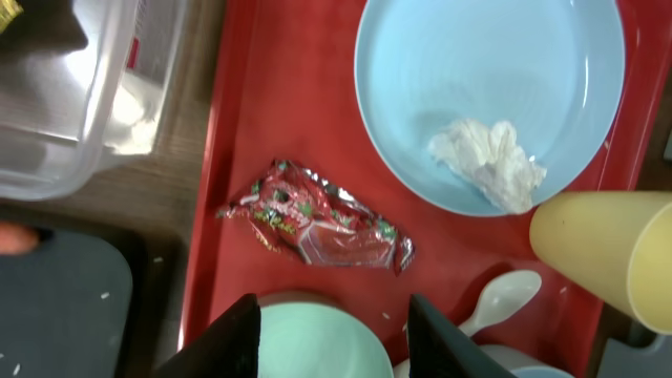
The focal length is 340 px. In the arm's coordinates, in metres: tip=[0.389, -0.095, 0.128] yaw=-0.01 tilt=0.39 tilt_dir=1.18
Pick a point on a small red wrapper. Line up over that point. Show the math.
Small red wrapper: pixel (313, 225)
Going straight down, the gripper lands at: (306, 227)
Error right in the image ≈ 0.004 m
Error up in the image ≈ 0.001 m
Image right, in the arm's axes = (cos(yaw), sin(yaw)) = (cos(-0.01), sin(-0.01)) = (1.000, -0.010)
Image up, in the arm's axes = (-sin(yaw), cos(yaw)) = (0.010, 1.000)
Move = error right × image right + error up × image up = 0.004 × (1.000, -0.010) + 0.001 × (0.010, 1.000) = (0.004, 0.001) m
New position = tip + move = (0.389, -0.095) + (0.004, 0.001) = (0.393, -0.094) m
Length of the move = √(0.004² + 0.001²) = 0.004 m
Already lined up (within 0.02 m)? 0.004 < 0.02, so yes
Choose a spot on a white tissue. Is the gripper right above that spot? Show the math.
White tissue: pixel (479, 151)
Going straight down, the gripper lands at: (306, 227)
Error right in the image ≈ 0.103 m
Error up in the image ≈ 0.046 m
Image right, in the arm's axes = (cos(yaw), sin(yaw)) = (cos(-0.01), sin(-0.01)) = (1.000, -0.010)
Image up, in the arm's axes = (-sin(yaw), cos(yaw)) = (0.010, 1.000)
Move = error right × image right + error up × image up = 0.103 × (1.000, -0.010) + 0.046 × (0.010, 1.000) = (0.103, 0.045) m
New position = tip + move = (0.389, -0.095) + (0.103, 0.045) = (0.492, -0.050) m
Length of the move = √(0.103² + 0.045²) = 0.112 m
Lined up (within 0.02 m)? 0.112 ≥ 0.02, so no
